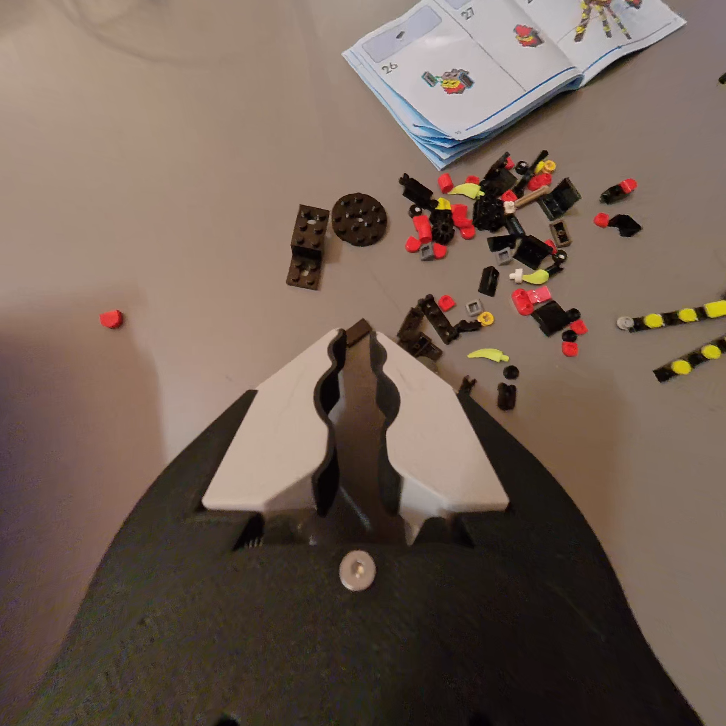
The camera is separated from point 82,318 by 5.7 inches.
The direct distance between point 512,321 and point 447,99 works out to 5.5 inches.
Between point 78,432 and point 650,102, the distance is 16.2 inches.
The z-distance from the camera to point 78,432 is 5.3 inches.
